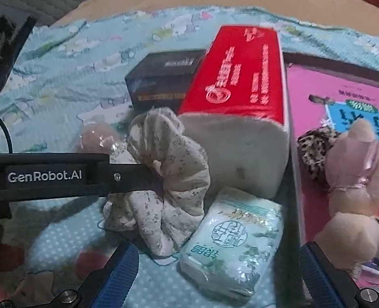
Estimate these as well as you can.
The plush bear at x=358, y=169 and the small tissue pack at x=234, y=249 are 0.097 metres apart.
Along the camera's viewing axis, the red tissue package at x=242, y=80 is 0.174 metres out.
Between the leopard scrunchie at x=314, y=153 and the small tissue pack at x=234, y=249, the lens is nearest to the small tissue pack.
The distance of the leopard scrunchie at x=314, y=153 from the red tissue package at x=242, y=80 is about 0.089 metres.
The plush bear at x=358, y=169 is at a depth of 0.128 metres.
